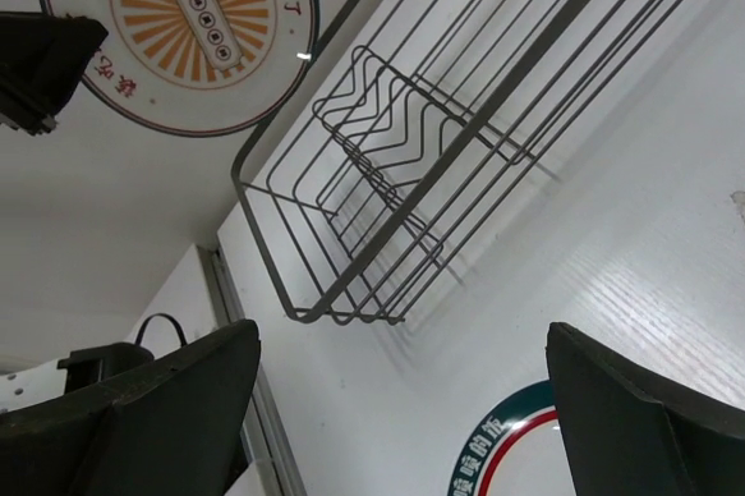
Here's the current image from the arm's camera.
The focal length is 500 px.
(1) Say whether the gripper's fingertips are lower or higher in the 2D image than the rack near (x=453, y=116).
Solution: lower
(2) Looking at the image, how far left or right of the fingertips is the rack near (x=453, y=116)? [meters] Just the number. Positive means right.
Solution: 0.034
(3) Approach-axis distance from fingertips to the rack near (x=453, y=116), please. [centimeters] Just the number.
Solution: 32.3
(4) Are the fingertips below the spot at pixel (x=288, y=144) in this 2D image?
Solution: yes
